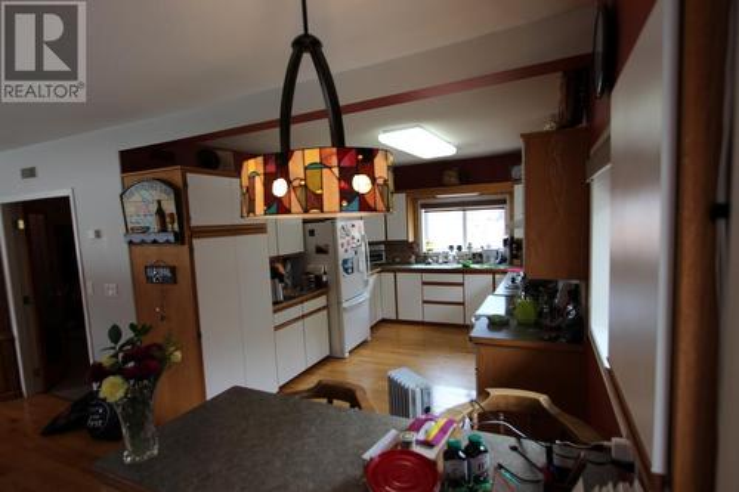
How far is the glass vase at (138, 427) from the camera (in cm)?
131.2
